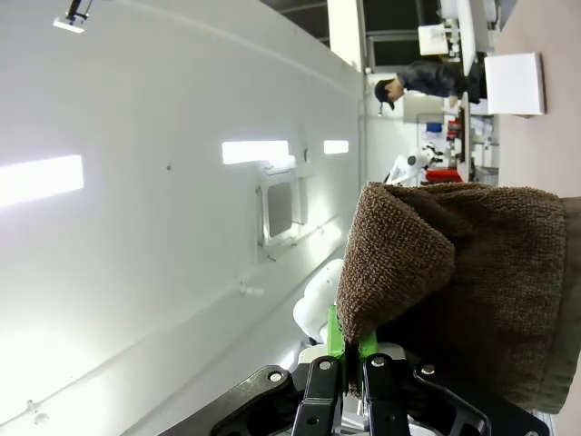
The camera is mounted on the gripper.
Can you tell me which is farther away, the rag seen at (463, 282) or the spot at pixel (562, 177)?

The spot at pixel (562, 177)

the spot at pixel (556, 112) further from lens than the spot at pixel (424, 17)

No

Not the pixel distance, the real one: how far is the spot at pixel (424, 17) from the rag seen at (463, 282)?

6.27 m

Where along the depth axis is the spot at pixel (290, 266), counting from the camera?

3.49 m

